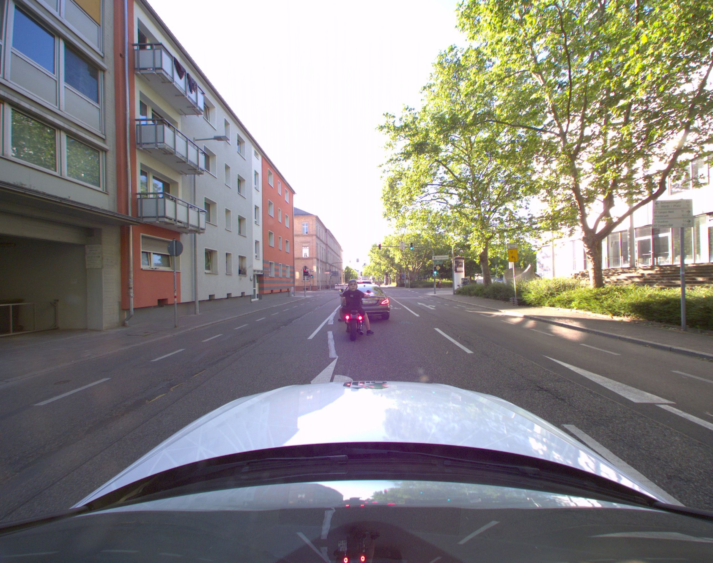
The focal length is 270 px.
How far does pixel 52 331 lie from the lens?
337 inches

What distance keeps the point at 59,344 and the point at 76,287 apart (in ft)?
9.83

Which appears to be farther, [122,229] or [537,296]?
[537,296]

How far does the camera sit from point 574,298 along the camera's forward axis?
11.2 meters

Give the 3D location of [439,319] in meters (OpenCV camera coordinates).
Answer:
(3.10, 1.54, 10.65)

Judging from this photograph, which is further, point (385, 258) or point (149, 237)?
point (385, 258)

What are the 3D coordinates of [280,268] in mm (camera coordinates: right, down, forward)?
(-8207, -1111, 27209)

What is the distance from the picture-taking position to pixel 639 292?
9.01m

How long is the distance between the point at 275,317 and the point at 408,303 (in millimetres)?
8881

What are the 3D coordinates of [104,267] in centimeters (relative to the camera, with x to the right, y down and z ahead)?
(-857, -42, 891)

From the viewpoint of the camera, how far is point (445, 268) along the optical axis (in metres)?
63.6

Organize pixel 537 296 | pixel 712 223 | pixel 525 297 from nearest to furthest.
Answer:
1. pixel 537 296
2. pixel 525 297
3. pixel 712 223

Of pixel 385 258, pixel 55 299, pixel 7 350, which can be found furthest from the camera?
pixel 385 258

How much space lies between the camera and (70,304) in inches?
357

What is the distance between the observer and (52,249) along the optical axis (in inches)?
358

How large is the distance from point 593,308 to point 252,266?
19876mm

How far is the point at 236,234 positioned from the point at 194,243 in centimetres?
473

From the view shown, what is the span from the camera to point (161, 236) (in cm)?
1124

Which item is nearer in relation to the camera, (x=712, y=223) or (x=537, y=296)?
(x=537, y=296)

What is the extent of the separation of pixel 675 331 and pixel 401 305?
11.1 meters

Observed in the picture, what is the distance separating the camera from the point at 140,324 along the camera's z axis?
33.0 ft

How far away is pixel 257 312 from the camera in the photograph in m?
15.0

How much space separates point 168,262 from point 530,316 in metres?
16.1
